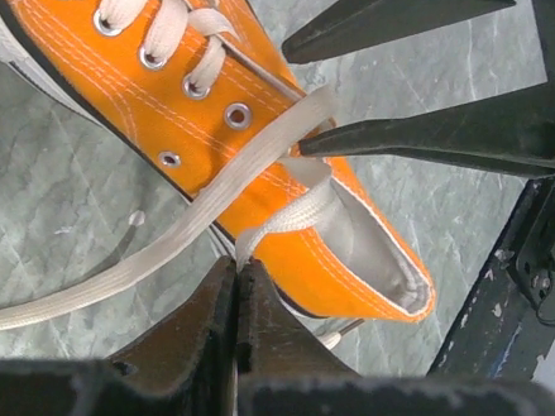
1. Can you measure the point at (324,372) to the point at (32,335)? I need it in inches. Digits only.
6.4
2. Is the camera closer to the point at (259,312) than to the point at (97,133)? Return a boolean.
true
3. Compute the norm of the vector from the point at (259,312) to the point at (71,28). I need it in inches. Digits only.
4.4
